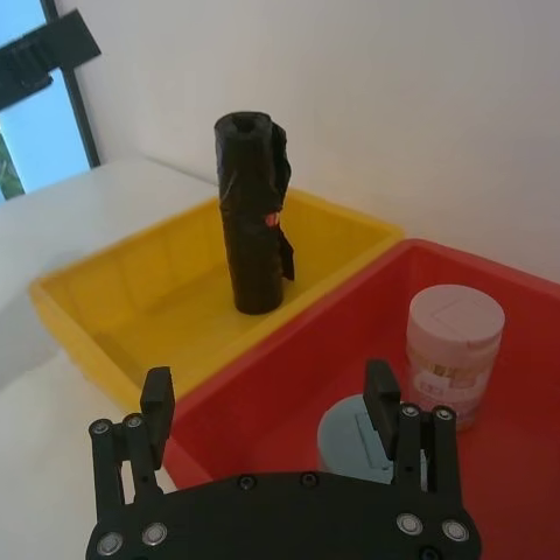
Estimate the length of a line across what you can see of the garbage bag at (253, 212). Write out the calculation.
Real size ~ 4.4 cm
Edge pixels: (221, 215), (281, 211)
Apparent size = sqrt((281 - 221)**2 + (215 - 211)**2) = 60 px
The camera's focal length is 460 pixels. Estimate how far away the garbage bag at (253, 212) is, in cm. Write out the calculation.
Distance = focal length * real size / apparent size = 460 * 4.4 / 60 = 33.7 cm
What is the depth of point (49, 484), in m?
0.282
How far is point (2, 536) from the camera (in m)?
0.260
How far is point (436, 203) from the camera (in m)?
0.397
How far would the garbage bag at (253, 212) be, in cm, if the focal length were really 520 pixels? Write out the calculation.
Distance = focal length * real size / apparent size = 520 * 4.4 / 60 = 38.1 cm
